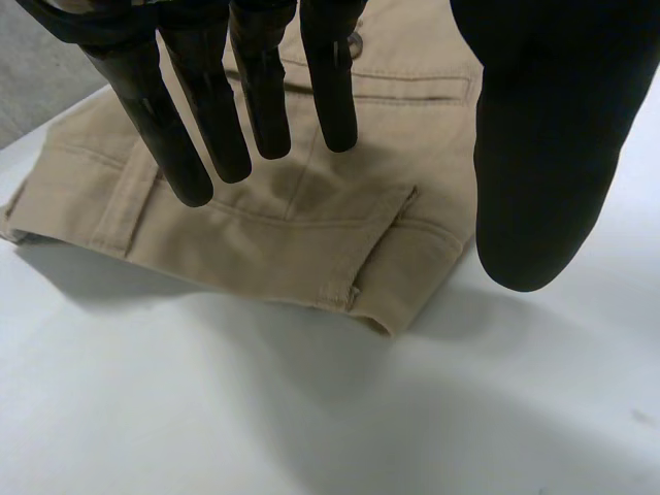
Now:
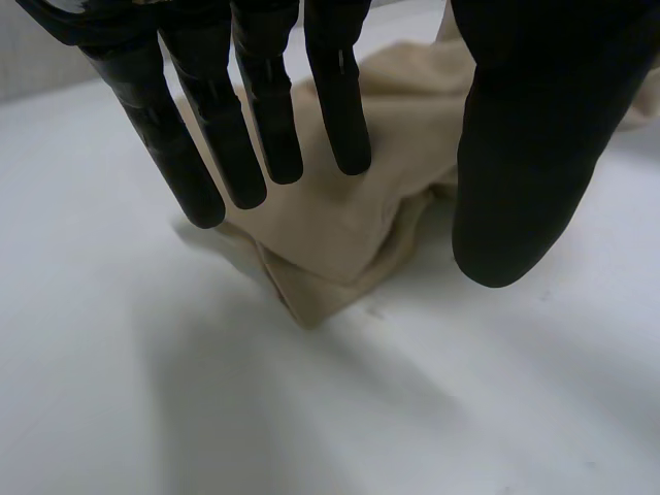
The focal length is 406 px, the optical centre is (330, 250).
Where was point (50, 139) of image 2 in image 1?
out of view
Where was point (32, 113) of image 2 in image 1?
out of view
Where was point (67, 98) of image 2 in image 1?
out of view
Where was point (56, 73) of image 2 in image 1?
out of view
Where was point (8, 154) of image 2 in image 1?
out of view
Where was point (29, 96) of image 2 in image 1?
out of view
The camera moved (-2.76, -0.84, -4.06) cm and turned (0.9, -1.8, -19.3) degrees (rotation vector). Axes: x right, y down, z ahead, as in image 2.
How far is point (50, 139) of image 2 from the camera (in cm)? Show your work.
Match in image 1: out of view, so can't triangulate
Depth by eye ≈ 53.1 cm
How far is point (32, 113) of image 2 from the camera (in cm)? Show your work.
Match in image 1: out of view, so can't triangulate
Depth by eye ≈ 57.7 cm
